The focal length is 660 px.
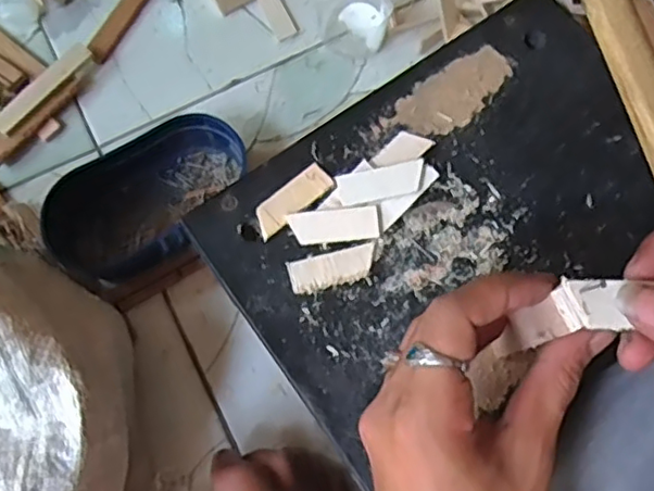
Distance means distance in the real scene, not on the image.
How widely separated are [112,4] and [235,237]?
1.046 feet

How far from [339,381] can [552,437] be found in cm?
12.5

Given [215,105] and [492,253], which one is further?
[215,105]

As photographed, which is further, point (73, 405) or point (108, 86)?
point (108, 86)

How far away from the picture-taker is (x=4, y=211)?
1.674 feet

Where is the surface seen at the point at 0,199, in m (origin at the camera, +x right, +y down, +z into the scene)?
(-0.257, -0.036, 0.522)

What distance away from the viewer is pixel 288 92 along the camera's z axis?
555mm

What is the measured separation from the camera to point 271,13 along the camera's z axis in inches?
22.64

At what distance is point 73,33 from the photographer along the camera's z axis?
1.888 feet

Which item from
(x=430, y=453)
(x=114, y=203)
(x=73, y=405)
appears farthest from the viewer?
(x=114, y=203)

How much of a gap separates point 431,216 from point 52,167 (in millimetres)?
329

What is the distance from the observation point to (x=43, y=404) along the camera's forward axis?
36.9cm

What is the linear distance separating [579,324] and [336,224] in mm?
152

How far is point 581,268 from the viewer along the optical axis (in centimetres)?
37.1

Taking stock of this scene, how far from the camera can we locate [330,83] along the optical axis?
558mm

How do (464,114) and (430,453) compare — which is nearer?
(430,453)

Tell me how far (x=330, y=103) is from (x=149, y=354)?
0.248m

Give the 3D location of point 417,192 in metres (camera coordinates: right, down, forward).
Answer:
(0.052, -0.030, 0.378)

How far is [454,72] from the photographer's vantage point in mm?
409

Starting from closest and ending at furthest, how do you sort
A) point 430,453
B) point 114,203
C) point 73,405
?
point 430,453 → point 73,405 → point 114,203

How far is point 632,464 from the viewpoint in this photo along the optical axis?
358mm

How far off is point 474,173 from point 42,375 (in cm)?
26.9

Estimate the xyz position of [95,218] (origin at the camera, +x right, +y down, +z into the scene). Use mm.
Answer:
(-176, -20, 502)
